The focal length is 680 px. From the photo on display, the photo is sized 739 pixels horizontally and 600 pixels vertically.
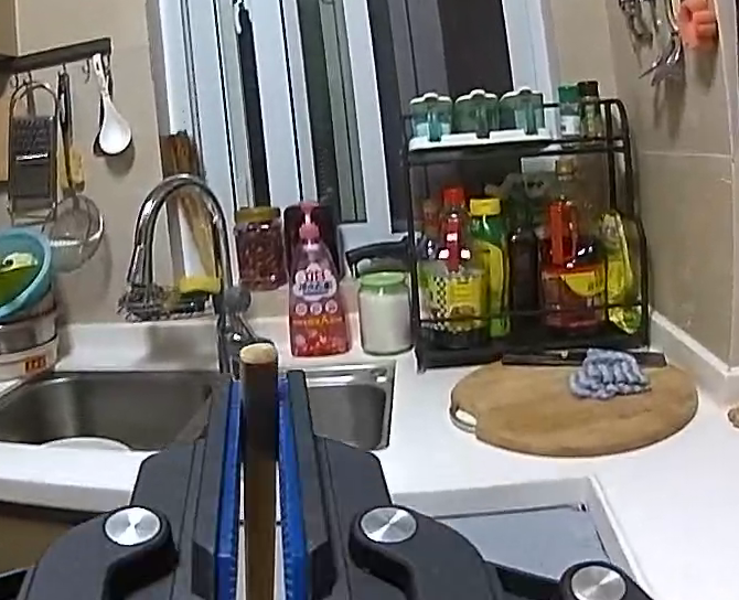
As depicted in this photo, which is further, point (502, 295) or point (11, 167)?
point (11, 167)

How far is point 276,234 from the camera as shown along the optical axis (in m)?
1.266

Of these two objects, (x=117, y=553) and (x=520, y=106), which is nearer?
(x=117, y=553)

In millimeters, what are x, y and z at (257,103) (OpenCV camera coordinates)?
(-223, -401, 1326)

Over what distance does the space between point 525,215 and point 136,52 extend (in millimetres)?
801

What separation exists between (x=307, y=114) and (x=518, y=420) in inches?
30.64

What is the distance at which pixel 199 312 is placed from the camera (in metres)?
1.145

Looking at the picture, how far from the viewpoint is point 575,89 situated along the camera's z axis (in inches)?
42.61

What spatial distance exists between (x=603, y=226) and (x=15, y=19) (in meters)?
1.225

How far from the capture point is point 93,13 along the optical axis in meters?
1.188

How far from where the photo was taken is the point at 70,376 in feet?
3.994

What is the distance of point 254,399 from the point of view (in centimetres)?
11.2

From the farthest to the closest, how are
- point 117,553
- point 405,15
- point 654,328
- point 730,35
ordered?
point 405,15, point 654,328, point 730,35, point 117,553

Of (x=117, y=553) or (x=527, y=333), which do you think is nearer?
(x=117, y=553)

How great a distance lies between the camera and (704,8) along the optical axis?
707mm

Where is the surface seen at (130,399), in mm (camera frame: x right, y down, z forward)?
(-427, 188, 1170)

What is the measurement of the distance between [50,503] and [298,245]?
0.643 metres

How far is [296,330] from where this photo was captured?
1224mm

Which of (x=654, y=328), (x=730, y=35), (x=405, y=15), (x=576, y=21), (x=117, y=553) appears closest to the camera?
(x=117, y=553)

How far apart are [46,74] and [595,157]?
108.2 cm

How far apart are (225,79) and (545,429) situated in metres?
0.956

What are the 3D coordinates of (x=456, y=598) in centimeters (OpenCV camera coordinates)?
(1.0, 3.3, 7.0)

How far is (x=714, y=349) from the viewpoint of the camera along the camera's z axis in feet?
2.761
